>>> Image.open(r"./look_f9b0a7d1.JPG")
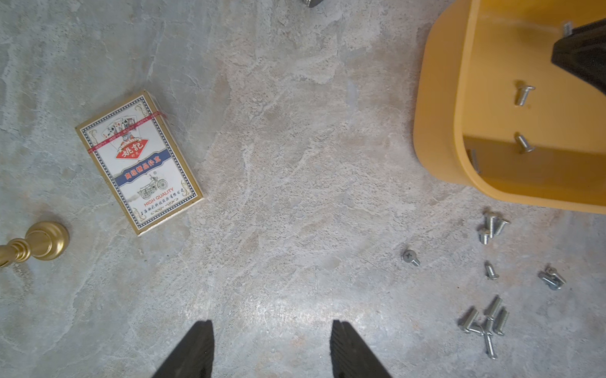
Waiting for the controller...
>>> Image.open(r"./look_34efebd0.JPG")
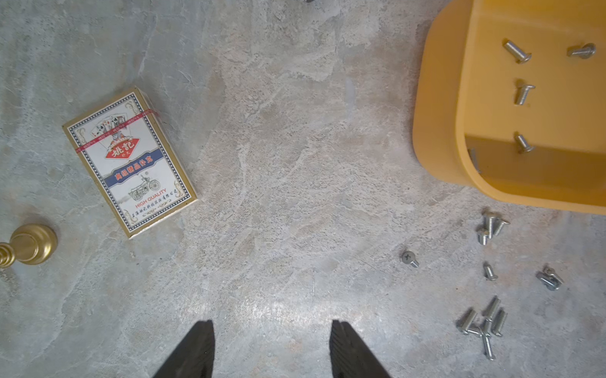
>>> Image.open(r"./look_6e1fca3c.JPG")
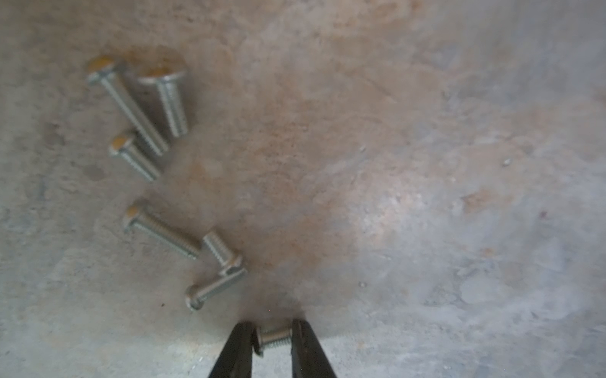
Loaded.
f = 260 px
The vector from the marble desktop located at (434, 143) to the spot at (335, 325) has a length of 6.3cm.
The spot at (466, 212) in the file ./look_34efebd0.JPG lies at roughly 25.2cm from the camera.
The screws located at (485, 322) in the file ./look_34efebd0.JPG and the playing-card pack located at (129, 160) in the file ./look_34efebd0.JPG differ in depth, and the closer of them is the playing-card pack.
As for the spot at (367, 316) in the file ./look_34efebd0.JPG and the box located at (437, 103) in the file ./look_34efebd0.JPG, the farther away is the spot at (367, 316) in the file ./look_34efebd0.JPG.
